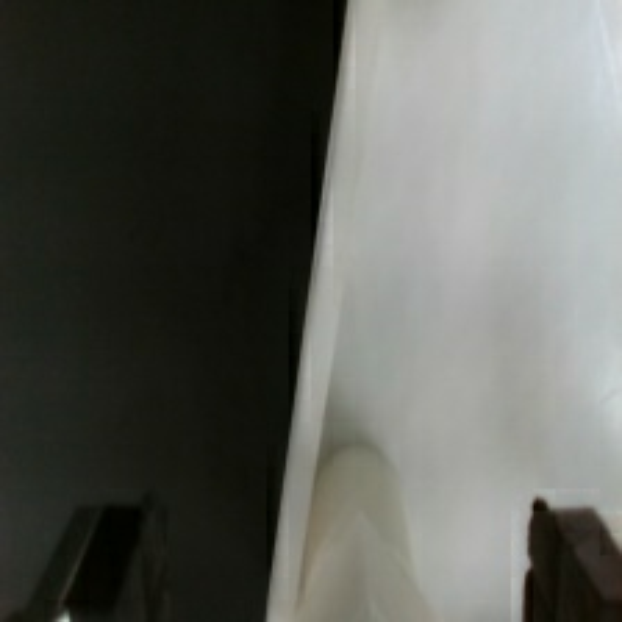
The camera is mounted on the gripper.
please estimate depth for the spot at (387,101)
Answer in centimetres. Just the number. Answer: 12
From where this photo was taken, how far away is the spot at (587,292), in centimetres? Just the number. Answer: 13
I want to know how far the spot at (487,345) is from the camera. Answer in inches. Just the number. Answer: 5
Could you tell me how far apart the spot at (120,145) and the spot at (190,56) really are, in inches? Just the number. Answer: 1
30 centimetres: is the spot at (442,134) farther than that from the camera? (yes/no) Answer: No
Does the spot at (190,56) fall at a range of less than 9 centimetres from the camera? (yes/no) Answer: No
